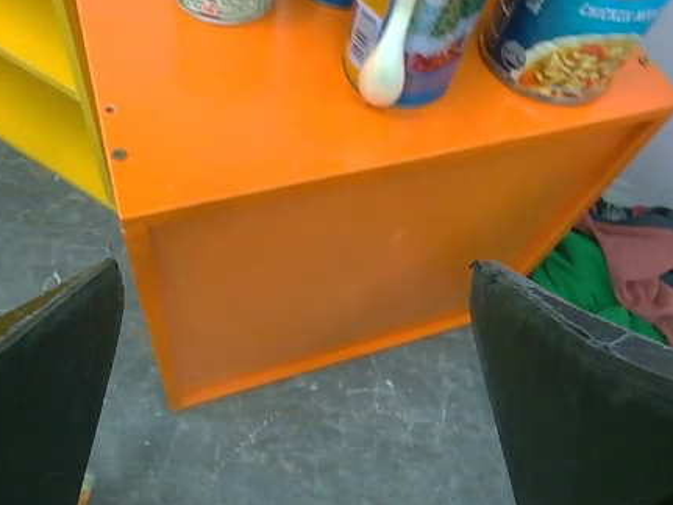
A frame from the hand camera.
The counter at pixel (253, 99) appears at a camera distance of 0.329 meters.
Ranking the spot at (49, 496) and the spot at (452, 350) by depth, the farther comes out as the spot at (452, 350).
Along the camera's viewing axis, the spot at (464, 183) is 0.379 meters out.
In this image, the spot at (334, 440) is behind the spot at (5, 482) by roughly 0.500 meters.
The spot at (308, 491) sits 0.566 meters from the camera.
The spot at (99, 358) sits 0.131 meters from the camera.
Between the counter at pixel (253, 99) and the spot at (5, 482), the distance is 0.266 meters.
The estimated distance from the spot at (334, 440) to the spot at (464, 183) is 0.316 meters.
